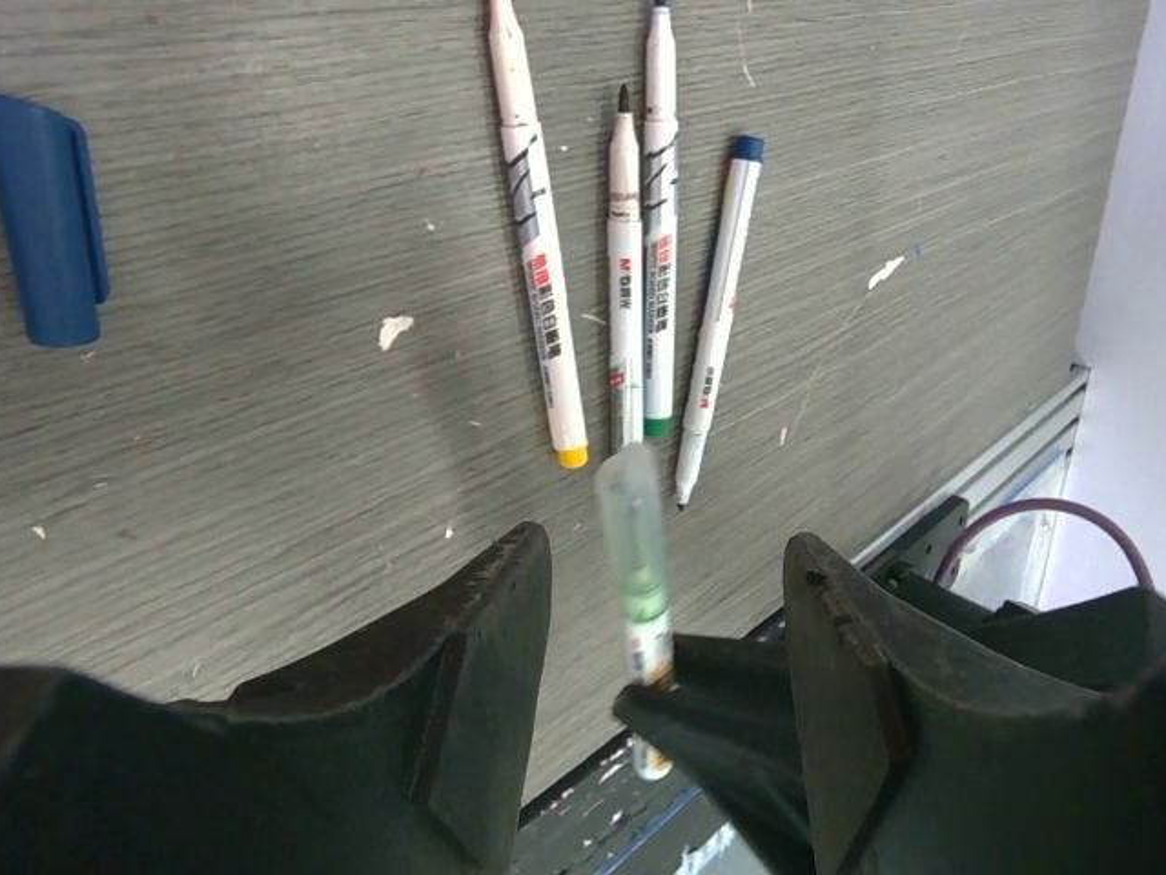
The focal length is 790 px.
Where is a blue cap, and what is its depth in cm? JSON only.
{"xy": [40, 219], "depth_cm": 13.1}
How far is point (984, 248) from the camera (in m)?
0.417
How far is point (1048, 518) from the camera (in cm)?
66.7
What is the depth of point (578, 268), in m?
0.229
